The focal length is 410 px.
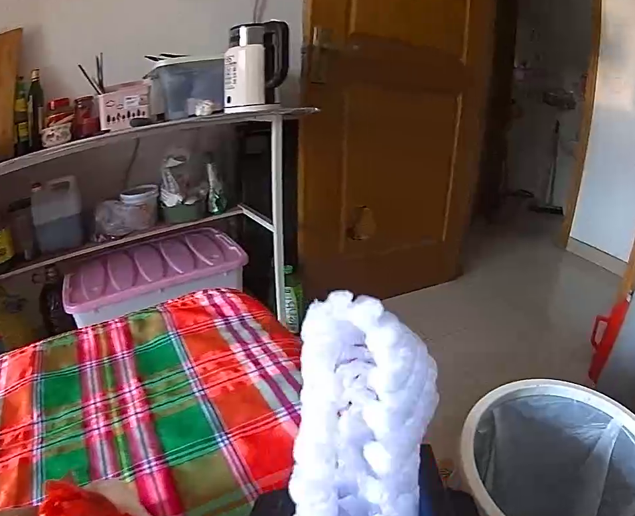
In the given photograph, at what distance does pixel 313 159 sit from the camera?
1.236m

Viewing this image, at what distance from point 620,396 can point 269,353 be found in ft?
2.434

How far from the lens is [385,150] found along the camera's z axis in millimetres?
1343

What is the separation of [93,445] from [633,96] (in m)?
2.715

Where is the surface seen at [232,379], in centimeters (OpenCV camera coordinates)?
(-7.7, 10.5, 34.8)

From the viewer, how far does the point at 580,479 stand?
368mm

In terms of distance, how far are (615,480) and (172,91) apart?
1284mm

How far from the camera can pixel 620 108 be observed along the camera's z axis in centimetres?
182.1

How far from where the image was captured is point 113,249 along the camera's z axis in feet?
4.084

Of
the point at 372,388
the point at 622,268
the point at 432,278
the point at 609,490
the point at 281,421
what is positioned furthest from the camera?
the point at 622,268

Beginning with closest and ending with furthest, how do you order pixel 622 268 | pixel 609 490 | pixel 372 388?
1. pixel 372 388
2. pixel 609 490
3. pixel 622 268

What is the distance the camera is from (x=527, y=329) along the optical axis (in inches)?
55.58

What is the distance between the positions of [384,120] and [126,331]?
1.115 m

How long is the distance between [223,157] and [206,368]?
1.147 m

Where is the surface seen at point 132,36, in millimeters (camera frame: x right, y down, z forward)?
(-614, -764, 1114)

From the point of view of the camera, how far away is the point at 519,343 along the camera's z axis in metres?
1.317

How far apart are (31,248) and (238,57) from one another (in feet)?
2.643

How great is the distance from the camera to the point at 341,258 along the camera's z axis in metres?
1.401

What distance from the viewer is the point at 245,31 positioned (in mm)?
902

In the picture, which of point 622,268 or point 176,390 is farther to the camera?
point 622,268

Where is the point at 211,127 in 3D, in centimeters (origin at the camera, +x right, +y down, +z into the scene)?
(-36.4, -46.1, 133.7)

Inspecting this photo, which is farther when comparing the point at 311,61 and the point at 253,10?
the point at 253,10
